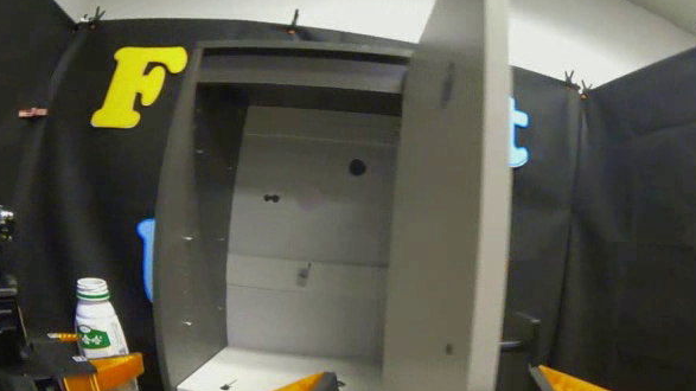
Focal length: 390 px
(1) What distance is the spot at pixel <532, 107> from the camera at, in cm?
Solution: 105.9 cm
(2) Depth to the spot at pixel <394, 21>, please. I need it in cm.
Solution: 120.2 cm
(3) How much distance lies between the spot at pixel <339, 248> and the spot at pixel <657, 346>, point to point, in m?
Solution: 0.757 m
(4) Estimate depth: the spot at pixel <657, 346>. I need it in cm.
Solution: 57.1 cm
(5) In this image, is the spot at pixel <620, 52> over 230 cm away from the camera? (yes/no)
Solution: No
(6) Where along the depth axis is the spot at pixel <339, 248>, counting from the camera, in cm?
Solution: 74.6 cm
